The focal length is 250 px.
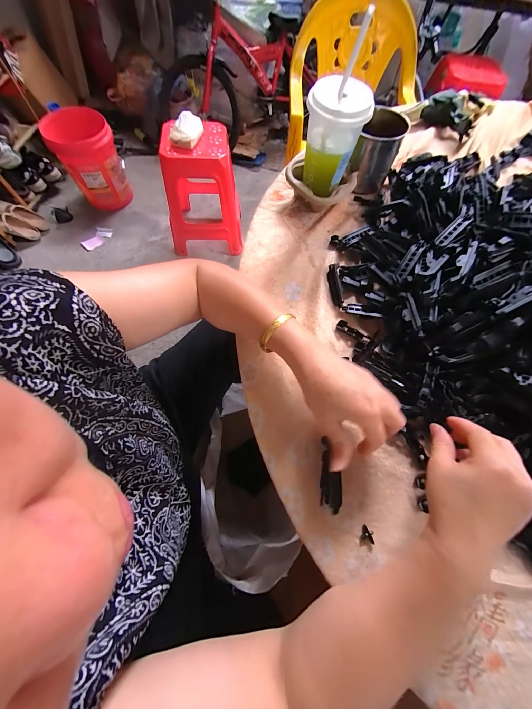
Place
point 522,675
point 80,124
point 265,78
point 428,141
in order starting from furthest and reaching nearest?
point 265,78, point 80,124, point 428,141, point 522,675

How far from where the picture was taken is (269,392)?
0.322 meters

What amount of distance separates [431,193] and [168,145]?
1006 millimetres

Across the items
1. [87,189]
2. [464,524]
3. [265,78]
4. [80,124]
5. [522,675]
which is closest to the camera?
[464,524]

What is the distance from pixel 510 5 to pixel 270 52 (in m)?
1.115

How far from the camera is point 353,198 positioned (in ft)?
1.463

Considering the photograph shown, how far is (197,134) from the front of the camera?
0.957m

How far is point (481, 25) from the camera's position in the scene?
5.194 ft

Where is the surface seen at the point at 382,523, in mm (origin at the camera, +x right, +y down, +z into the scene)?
(127, 185, 269)

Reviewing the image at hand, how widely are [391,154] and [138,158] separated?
1.694 metres

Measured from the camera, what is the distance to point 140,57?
124.6cm

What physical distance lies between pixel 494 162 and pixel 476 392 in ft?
1.696

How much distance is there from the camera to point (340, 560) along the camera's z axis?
25.7 cm

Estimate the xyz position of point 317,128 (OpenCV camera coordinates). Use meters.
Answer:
(0.075, -0.330, 0.359)

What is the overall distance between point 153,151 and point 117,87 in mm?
320

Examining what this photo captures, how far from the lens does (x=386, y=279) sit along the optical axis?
353 mm

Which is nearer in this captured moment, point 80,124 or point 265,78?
point 80,124

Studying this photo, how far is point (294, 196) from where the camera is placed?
44.6 centimetres

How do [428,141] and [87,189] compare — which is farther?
[87,189]

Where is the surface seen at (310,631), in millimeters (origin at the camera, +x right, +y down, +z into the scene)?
(42, 257, 229)

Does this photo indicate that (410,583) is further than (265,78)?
No

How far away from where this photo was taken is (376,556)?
25.7 centimetres

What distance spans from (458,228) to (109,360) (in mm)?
495
